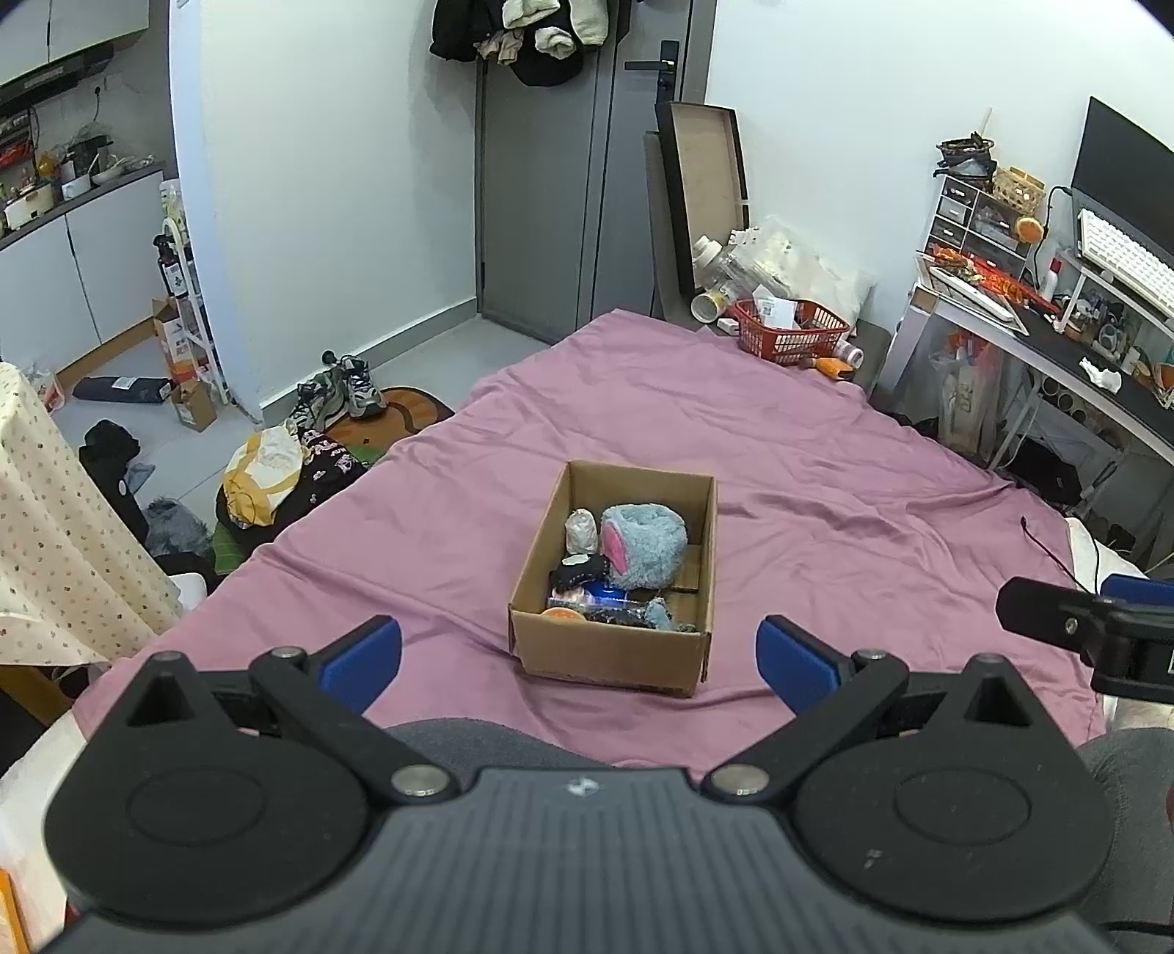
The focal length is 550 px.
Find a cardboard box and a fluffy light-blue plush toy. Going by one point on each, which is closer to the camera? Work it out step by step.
Cardboard box: at (552, 647), depth ≈ 41.7 cm
Fluffy light-blue plush toy: at (642, 538), depth ≈ 48.7 cm
Depths: 41.7 < 48.7
Closer to the camera: cardboard box
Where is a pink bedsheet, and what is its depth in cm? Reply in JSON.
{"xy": [853, 528], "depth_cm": 59.4}
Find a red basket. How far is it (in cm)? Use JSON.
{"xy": [817, 332], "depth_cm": 86.8}
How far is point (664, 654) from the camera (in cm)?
39.6
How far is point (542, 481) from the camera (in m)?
0.647
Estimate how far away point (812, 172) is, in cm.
103.8
